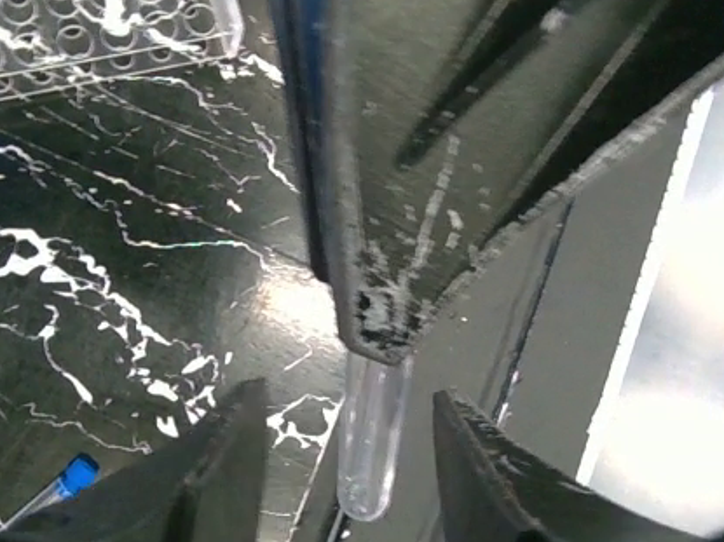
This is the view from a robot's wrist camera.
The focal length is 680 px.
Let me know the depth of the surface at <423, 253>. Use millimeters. 105 millimeters.
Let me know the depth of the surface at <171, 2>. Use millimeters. 351 millimeters.
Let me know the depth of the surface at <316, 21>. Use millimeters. 77 millimeters.
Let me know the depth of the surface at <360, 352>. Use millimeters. 114 millimeters.
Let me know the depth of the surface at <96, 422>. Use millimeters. 324 millimeters.
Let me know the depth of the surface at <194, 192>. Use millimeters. 347 millimeters.
